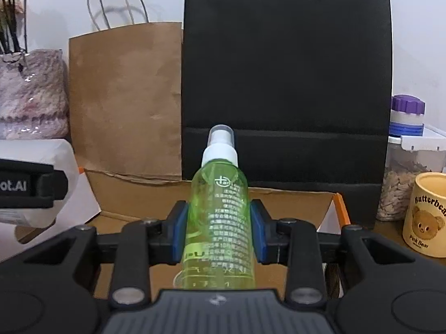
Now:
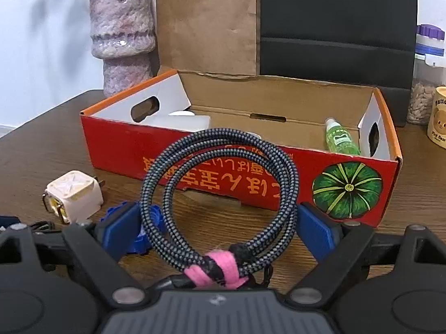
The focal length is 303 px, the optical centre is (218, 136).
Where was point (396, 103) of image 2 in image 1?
[362, 202]
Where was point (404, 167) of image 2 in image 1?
hidden
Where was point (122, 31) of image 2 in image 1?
[26, 113]
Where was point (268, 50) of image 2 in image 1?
[193, 145]
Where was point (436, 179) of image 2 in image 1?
hidden
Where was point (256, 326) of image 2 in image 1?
on the gripper
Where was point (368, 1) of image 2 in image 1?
[327, 73]
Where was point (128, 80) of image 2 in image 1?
hidden
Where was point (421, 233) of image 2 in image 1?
on the gripper
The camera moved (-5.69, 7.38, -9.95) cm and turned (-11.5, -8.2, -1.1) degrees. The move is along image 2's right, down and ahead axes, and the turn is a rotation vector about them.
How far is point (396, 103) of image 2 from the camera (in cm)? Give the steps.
Same point in image 1: (362, 202)
Lens distortion: too large to triangulate
Depth by eye ≈ 43.0 cm
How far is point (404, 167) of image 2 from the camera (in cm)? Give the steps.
Same point in image 1: hidden, so can't triangulate
Depth by eye ≈ 32.5 cm
